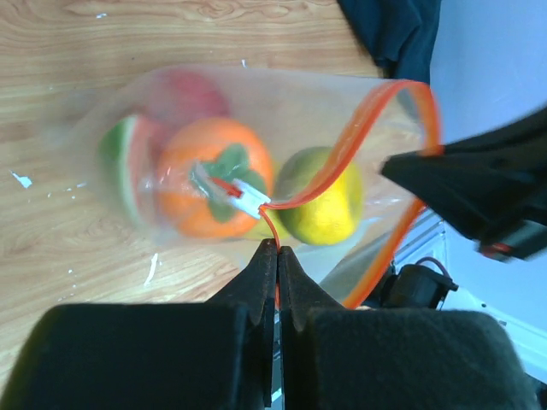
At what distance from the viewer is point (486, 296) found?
73.6 centimetres

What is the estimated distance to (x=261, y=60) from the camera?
1.324 ft

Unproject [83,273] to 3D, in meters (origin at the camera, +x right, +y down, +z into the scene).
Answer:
(-0.180, 0.060, 0.304)

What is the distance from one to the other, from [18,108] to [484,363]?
340mm

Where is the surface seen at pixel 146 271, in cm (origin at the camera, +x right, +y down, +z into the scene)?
(-13.5, 6.5, 34.0)

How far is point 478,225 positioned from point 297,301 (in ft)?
0.626

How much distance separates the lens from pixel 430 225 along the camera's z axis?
71.1cm

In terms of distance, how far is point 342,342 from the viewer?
0.106ft

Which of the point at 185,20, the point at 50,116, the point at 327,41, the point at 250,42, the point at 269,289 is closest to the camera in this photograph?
the point at 269,289

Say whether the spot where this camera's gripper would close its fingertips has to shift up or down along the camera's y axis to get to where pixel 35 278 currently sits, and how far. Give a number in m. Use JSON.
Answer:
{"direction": "down", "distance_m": 0.042}

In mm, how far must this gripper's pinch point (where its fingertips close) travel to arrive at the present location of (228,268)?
265

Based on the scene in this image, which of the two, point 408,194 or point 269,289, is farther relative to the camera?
point 408,194

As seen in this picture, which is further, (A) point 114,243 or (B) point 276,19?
(B) point 276,19

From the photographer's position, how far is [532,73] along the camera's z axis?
0.540m

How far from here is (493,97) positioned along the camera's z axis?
0.593 metres

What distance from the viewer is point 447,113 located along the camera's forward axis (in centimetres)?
66.1

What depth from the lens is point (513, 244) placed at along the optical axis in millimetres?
201

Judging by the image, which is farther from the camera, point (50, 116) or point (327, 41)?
point (327, 41)

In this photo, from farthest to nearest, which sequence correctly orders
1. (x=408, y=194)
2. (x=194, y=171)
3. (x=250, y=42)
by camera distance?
(x=250, y=42) → (x=408, y=194) → (x=194, y=171)

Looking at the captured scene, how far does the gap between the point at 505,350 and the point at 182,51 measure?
0.377 m

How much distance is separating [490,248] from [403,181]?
69 mm

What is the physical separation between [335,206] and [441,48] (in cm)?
56.5

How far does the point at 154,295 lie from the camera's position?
0.347 meters

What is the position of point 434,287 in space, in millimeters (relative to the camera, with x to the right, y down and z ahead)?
(207, 105, 440)

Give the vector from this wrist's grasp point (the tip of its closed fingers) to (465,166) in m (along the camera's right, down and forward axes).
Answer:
(0.114, -0.043, 0.052)

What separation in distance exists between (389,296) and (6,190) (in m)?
0.443

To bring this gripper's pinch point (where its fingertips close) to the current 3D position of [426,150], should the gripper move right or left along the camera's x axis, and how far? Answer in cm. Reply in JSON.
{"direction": "right", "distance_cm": 10.0}
